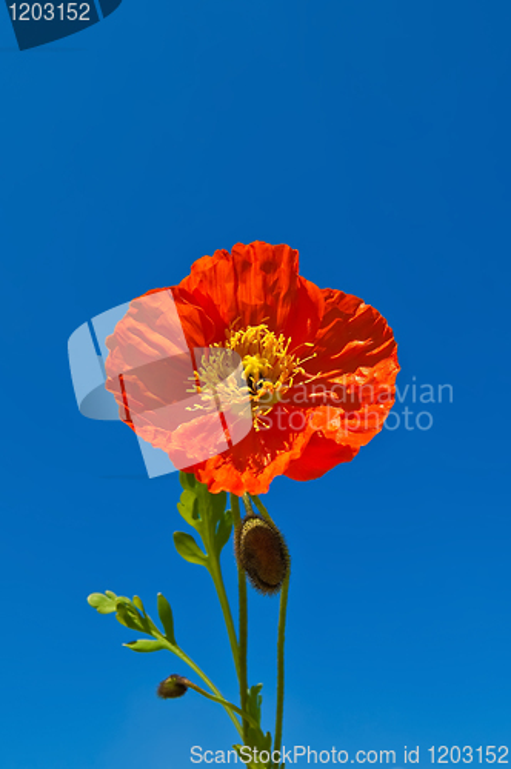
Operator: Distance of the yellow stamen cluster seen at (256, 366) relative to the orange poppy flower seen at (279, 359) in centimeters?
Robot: 0.8 centimeters
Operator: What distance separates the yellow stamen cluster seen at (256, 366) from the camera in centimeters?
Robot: 23.2 centimeters
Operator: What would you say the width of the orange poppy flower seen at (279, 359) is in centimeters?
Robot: 7.8 centimeters
